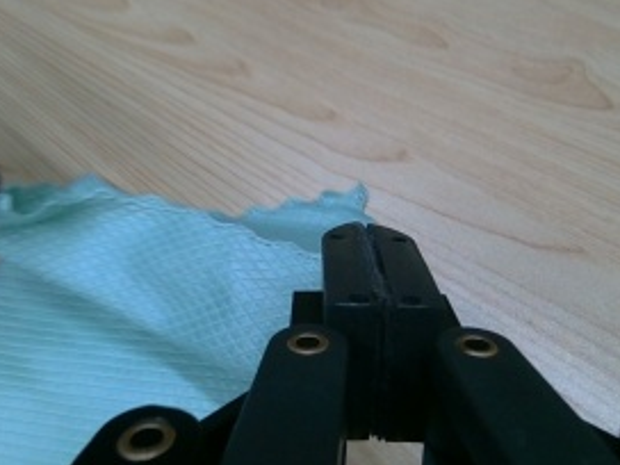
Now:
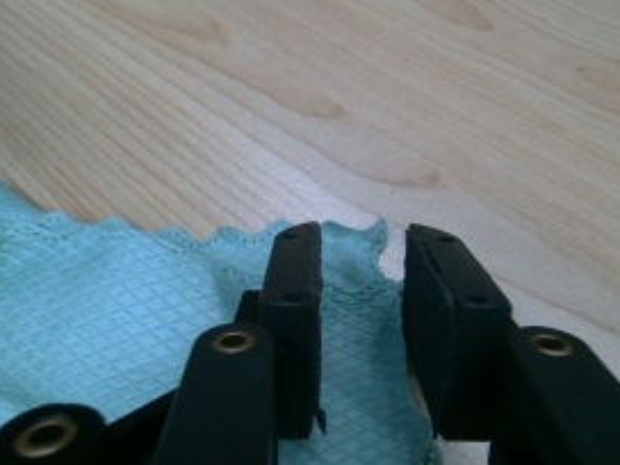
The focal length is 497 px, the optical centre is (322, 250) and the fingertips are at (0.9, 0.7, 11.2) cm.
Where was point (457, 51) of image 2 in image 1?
[420, 65]
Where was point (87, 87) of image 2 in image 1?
[153, 114]
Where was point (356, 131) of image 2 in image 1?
[346, 127]
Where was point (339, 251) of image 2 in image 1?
[336, 209]
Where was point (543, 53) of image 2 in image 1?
[486, 60]
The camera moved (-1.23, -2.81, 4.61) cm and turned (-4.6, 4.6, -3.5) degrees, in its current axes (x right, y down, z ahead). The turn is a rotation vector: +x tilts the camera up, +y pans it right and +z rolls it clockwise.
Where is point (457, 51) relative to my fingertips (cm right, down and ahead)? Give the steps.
Match in image 1: (420, 65)
Lens distortion: small
Corrected for the turn = (420, 65) rotated by (4.6, -4.6, 3.5) degrees = (394, 26)
Shift in x = 394 − 457 = -63 px
Pixels from centre = 394 − 322 = 72 px
Depth = (focal length × move right − pixels from centre × move ahead) / shift = (497 × (-1.23) − 72 × 4.61) / (-63) = (-611.31 − 331.92) / (-63) = -943.23 / (-63) = 15.0 cm
Right of the camera = (x − centre x) × depth / focal length = (457 − 322) × 15.0 / 497 = 4.1 cm
Down from the camera = (y − centre y) × depth / focal length = (51 − 250) × 15.0 / 497 = -6.0 cm
Offset = (right, down, depth) − fingertips = (4.1, -6.0, 15.0) − (0.9, 0.7, 11.2) = (3.2, -6.7, 3.8) cm
Would closing now pinch that exact spot? no
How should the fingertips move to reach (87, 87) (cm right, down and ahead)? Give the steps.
Match in image 1: (153, 114)
Lens distortion: small
Corrected for the turn = (153, 114) rotated by (4.6, -4.6, 3.5) degrees = (112, 53)
Shift in y = 53 − 87 = -34 px
Pixels from centre = 53 − 250 = -197 px
Depth = (focal length × move down − pixels from centre × move ahead) / shift = (497 × (-2.81) − (-197) × 4.61) / (-34) = (-1396.57 − (-908.17)) / (-34) = -488.4 / (-34) = 14.4 cm
Right of the camera = (x − centre x) × depth / focal length = (87 − 322) × 14.4 / 497 = -6.8 cm
Down from the camera = (y − centre y) × depth / focal length = (87 − 250) × 14.4 / 497 = -4.7 cm
Offset = (right, down, depth) − fingertips = (-6.8, -4.7, 14.4) − (0.9, 0.7, 11.2) = (-7.7, -5.4, 3.2) cm
Would closing now pinch that exact spot? no
